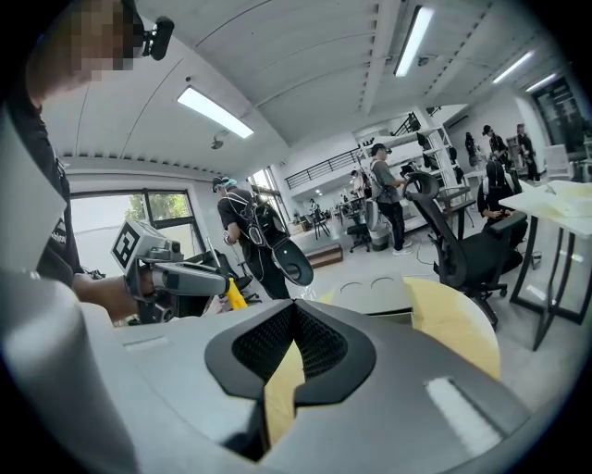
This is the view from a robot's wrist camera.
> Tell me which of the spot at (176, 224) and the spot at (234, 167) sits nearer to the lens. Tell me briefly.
Pretty sure it's the spot at (176, 224).
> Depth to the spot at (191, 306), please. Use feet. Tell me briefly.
The camera is 0.6 ft from the spot at (191, 306).
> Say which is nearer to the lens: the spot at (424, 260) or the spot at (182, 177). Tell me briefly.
Going with the spot at (424, 260).
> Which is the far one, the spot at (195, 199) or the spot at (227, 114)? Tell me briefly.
Probably the spot at (195, 199).
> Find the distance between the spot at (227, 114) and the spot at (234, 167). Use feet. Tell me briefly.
Estimated: 6.9 ft.
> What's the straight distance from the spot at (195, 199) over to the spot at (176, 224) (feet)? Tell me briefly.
About 2.1 ft apart.
